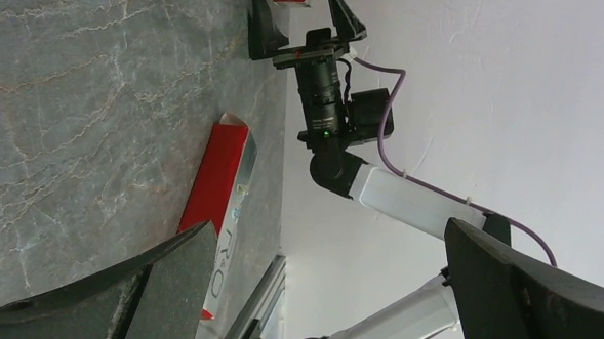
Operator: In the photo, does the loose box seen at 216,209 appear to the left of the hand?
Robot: Yes
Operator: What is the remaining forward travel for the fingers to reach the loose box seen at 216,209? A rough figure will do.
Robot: 13 cm
